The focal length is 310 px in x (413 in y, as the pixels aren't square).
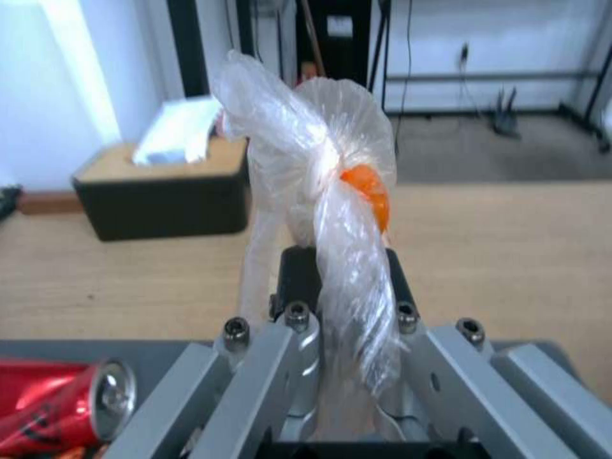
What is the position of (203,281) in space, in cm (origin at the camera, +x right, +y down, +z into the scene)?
(-13.6, 5.0, 40.6)

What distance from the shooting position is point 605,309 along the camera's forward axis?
13.90 inches

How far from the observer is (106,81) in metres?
0.47

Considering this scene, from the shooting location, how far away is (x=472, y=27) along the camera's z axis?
2.21 m

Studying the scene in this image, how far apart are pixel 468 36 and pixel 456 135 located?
53.5cm

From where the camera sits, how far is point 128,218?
0.44m

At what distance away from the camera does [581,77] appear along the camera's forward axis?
2341 mm

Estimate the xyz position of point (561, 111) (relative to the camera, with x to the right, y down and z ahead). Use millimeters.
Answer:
(2128, -748, 2538)

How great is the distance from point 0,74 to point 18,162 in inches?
4.57

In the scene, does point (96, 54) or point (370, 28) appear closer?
point (96, 54)

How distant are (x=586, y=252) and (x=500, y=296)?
0.16 metres

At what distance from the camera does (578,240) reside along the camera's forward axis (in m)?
0.43

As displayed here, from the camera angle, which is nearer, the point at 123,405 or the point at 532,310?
the point at 123,405

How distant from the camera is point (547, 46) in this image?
2247mm

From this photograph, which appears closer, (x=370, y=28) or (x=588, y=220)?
(x=588, y=220)

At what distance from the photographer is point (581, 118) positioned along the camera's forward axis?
8.048 ft

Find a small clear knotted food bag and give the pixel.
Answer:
(319, 152)

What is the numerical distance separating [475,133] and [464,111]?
0.23m
